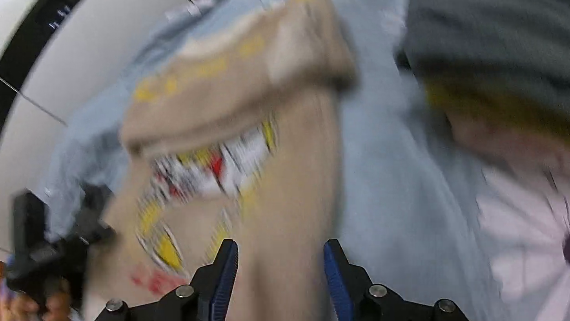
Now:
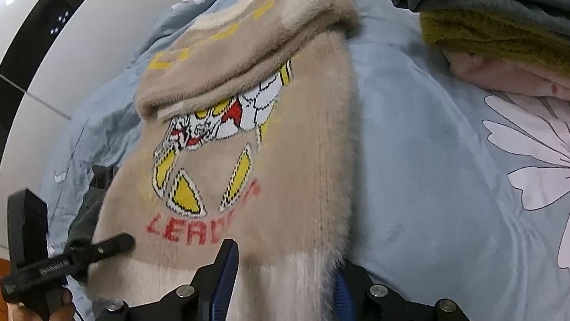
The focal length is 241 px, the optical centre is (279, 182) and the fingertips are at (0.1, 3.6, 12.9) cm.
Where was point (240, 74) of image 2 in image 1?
[223, 122]
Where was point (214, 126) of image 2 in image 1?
[196, 177]
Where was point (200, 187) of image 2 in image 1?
[182, 245]
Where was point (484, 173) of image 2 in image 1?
[465, 265]
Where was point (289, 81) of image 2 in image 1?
[273, 139]
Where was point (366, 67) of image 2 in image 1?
[355, 141]
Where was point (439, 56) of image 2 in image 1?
[440, 118]
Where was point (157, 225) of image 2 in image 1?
[141, 275]
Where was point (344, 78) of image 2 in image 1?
[331, 148]
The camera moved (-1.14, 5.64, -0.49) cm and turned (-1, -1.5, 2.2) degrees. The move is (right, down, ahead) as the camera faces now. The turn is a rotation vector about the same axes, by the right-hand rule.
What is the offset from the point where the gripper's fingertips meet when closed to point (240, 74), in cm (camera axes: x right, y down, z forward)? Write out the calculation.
In image 1: (223, 122)
Lens distortion: too large to triangulate
Estimated depth: about 22.9 cm
Right of the camera: about -4.0 cm
Down from the camera: about -11.1 cm
Offset = (right, down, depth) - fingertips = (-4.0, -11.1, 22.9) - (0.1, 3.6, 12.9) = (-4.1, -14.7, 10.0) cm
Between the fingers? no
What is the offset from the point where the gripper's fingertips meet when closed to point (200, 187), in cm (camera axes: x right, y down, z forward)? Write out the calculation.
In image 1: (182, 245)
Lens distortion: too large to triangulate
Estimated depth: about 20.7 cm
Right of the camera: about -7.1 cm
Down from the camera: about 0.5 cm
Offset = (right, down, depth) - fingertips = (-7.1, 0.5, 20.7) - (0.1, 3.6, 12.9) = (-7.2, -3.1, 7.8) cm
Between the fingers? no
